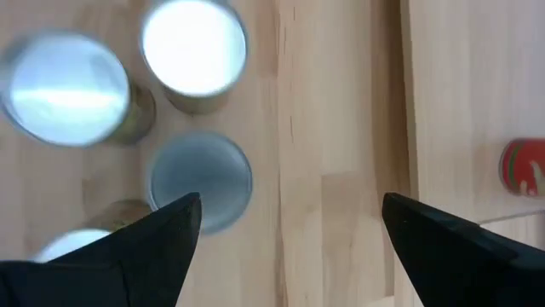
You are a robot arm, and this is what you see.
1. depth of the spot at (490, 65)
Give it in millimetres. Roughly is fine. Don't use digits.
Two hundred ninety-six millimetres
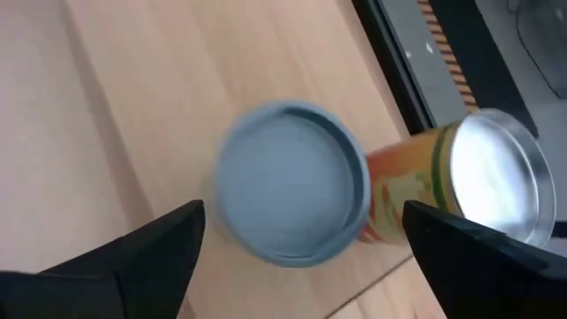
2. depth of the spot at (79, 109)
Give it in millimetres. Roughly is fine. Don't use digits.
Two hundred nine millimetres
